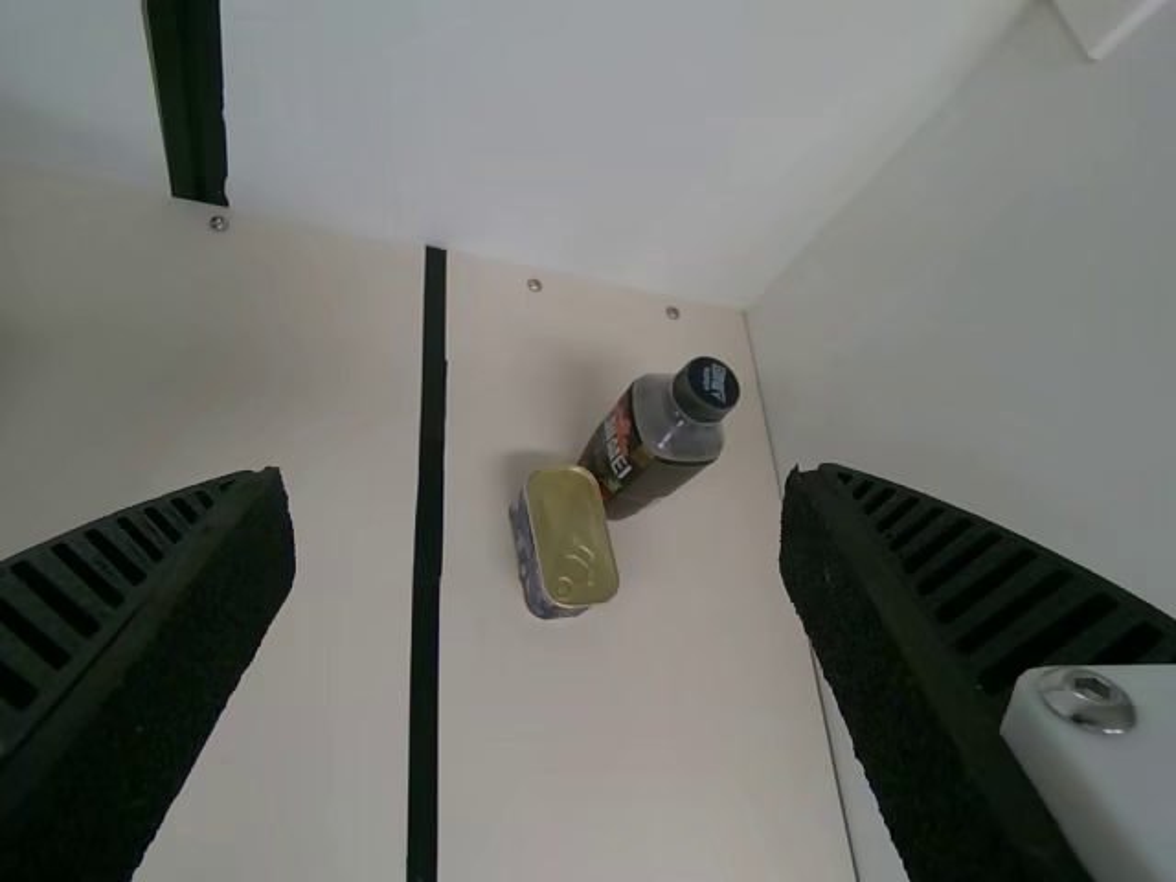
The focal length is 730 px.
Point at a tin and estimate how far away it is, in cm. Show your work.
Position in the image: (572, 544)
Edge pixels: (547, 467), (576, 613)
Apparent span = √((576 − 547)² + (613 − 467)²) = 149 px
Real span ≈ 10.3 cm
Distance from the camera = focal length × real span / apparent span = 730 × 10.3 / 149 = 50.5 cm
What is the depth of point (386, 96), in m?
0.492
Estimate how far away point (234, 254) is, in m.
0.548
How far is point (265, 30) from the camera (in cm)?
44.4
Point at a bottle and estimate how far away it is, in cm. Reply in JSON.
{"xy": [644, 432], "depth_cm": 46.8}
